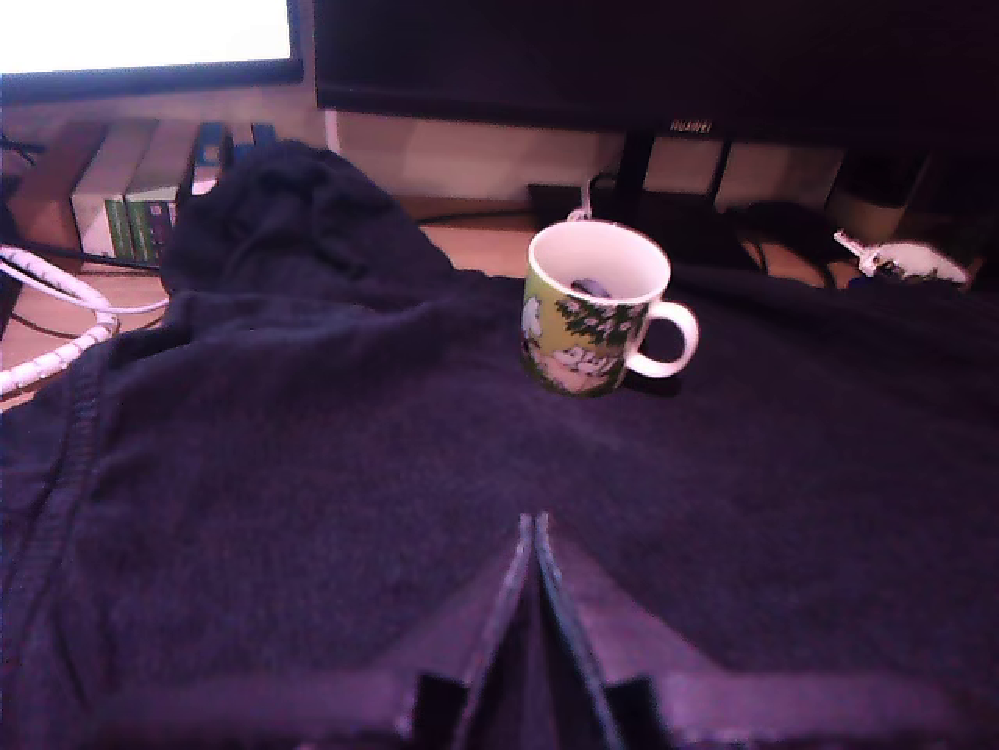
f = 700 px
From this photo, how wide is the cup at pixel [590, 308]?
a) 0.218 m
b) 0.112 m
b
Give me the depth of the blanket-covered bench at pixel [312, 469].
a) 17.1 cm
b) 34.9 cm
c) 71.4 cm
b
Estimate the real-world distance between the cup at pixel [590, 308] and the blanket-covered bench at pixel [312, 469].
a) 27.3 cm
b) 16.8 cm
b
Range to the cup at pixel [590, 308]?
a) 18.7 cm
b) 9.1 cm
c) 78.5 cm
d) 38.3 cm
d
